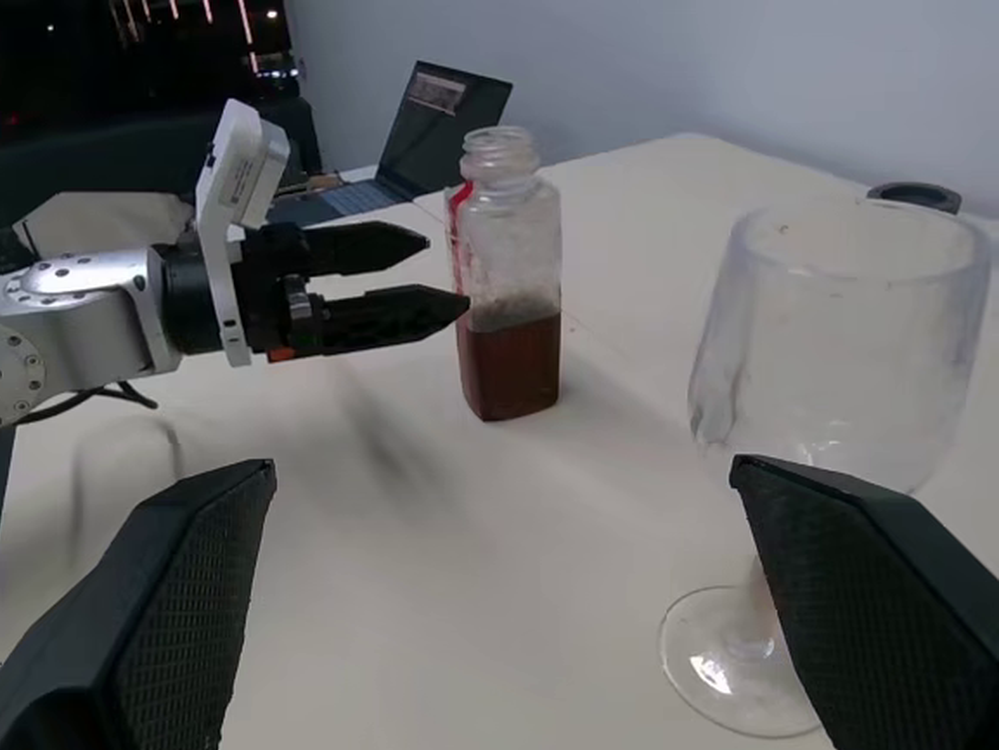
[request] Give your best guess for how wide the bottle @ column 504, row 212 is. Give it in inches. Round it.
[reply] 2 in
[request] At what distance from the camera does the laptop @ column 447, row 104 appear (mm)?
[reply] 1064 mm
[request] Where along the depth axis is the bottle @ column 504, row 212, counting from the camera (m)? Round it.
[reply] 0.34 m
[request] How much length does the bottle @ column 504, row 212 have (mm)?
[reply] 157 mm
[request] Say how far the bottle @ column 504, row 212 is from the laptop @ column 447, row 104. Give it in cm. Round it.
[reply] 83 cm
